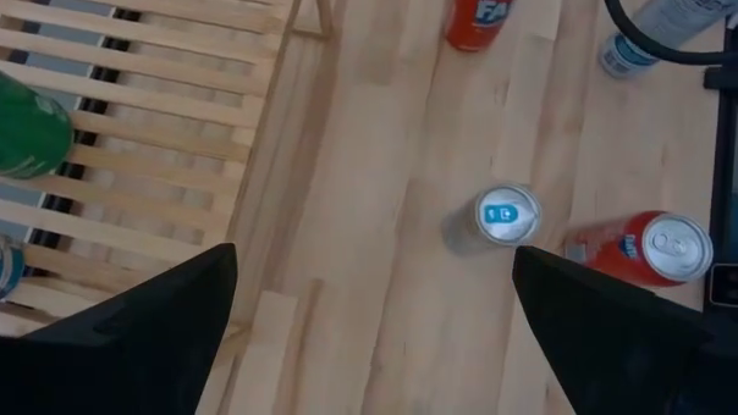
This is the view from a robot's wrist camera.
how far forward must the claw go to be level with the slim can at (649,248)
A rough figure will do. Answer: Approx. 0.19 metres.
How far should you strafe to line up with the green aluminium can at (14,127)? A rough figure will do. Answer: Left by 0.22 metres.
Along the tool's pointing axis, how far past the tip is the green aluminium can at (14,127)? A rough figure will do. Answer: Approx. 0.15 metres.
